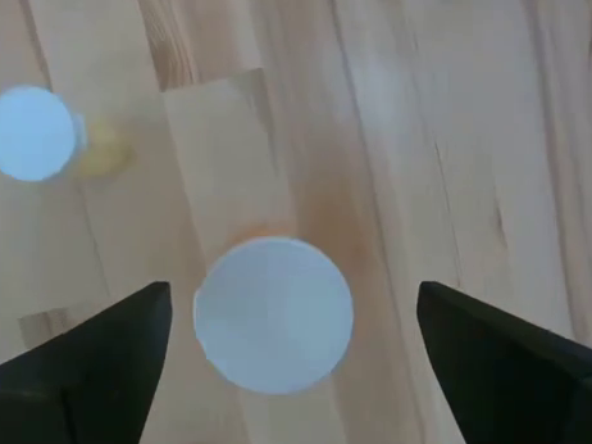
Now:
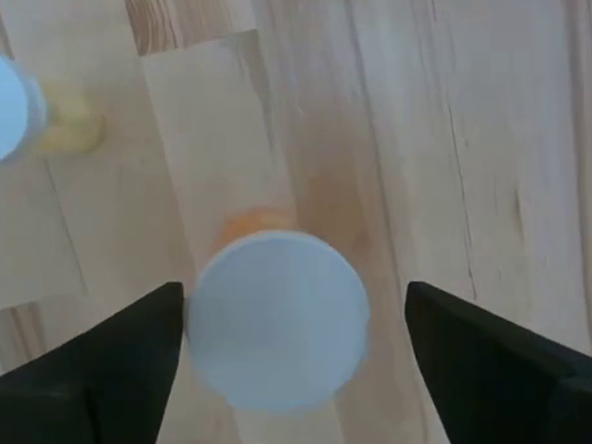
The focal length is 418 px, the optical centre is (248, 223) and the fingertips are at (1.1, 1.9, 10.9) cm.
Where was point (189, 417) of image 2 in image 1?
[196, 414]
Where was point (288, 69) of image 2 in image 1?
[290, 102]
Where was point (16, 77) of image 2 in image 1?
[66, 112]
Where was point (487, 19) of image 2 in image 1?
[464, 57]
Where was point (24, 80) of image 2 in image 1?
[73, 114]
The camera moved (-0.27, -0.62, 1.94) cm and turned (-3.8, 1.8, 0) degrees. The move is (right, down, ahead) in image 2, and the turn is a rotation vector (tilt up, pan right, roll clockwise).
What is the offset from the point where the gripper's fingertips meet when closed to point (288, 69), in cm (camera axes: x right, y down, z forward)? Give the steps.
Match in image 1: (290, 102)
Lens distortion: small, but the point shifts too little to triangulate reliably
Depth ≈ 15.2 cm
Right of the camera = (x - centre x) × depth / focal length = (288 - 248) × 15.2 / 418 = 1.5 cm
Down from the camera = (y - centre y) × depth / focal length = (69 - 223) × 15.2 / 418 = -5.6 cm
Offset = (right, down, depth) - fingertips = (1.5, -5.6, 15.2) - (1.1, 1.9, 10.9) = (0.4, -7.5, 4.3) cm
If I closed now, would that point be between the fingertips? no
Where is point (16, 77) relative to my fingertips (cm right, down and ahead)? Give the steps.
Match in image 1: (66, 112)
Lens distortion: small
With the camera's turn undone = (66, 112) rotated by (3.8, -1.8, 0) degrees = (46, 80)
Parallax in x = 46 - 16 = 30 px
Pixels from centre = 46 - 248 = -202 px
Depth = (focal length × move right - pixels from centre × move ahead) / parallax = (418 × (-0.27) - (-202) × 1.94) / 30 = (-112.86 - (-391.88)) / 30 = 279.02 / 30 = 9.3 cm
Right of the camera = (x - centre x) × depth / focal length = (16 - 248) × 9.3 / 418 = -5.2 cm
Down from the camera = (y - centre y) × depth / focal length = (77 - 223) × 9.3 / 418 = -3.2 cm
Offset = (right, down, depth) - fingertips = (-5.2, -3.2, 9.3) - (1.1, 1.9, 10.9) = (-6.3, -5.1, -1.6) cm
If I closed now, would that point be between the fingertips? no
